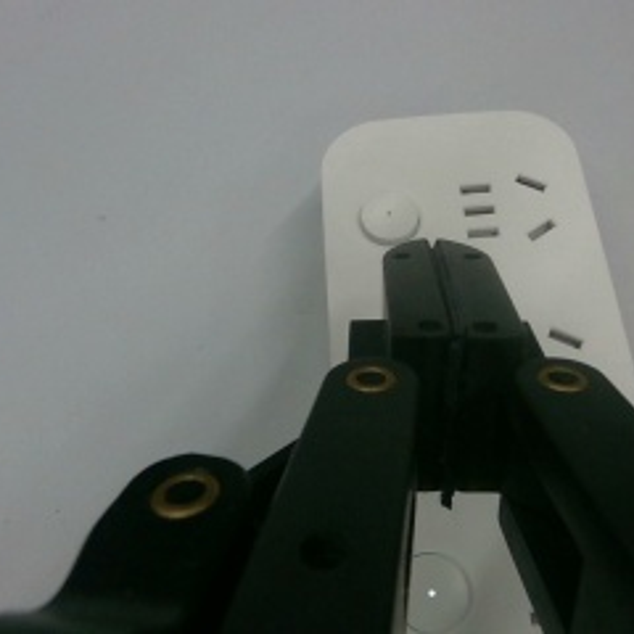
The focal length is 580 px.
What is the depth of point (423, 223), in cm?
14.4
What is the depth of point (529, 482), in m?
0.077
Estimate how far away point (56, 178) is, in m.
0.187
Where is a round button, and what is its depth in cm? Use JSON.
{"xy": [389, 215], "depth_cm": 14.3}
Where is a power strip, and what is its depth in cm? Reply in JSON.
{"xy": [471, 178], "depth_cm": 14.9}
